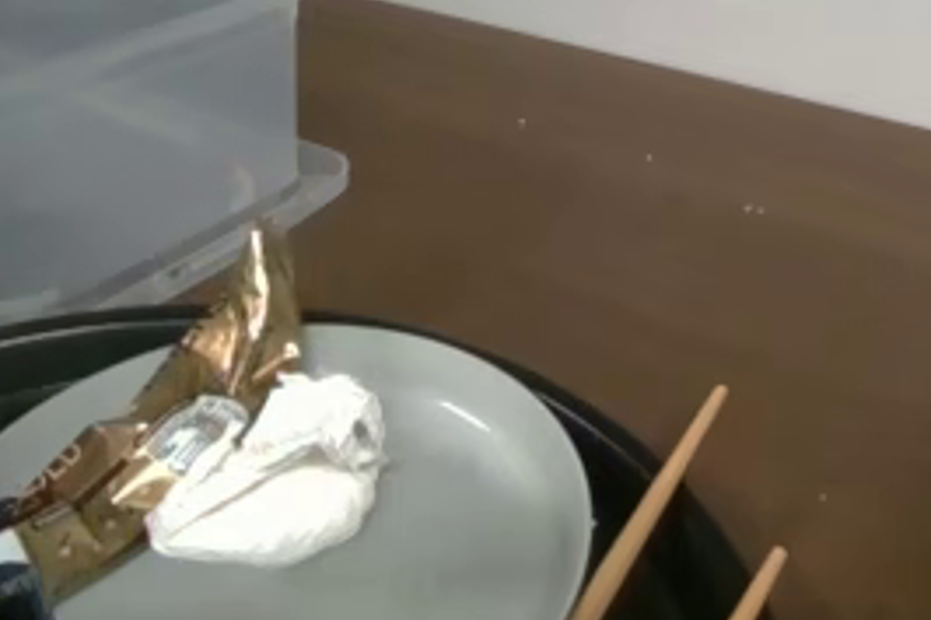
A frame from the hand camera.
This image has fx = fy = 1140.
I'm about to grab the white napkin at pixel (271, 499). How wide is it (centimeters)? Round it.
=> 4 centimeters
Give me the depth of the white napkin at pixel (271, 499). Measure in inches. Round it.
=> 12 inches
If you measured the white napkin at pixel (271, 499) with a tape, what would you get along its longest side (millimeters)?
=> 63 millimeters
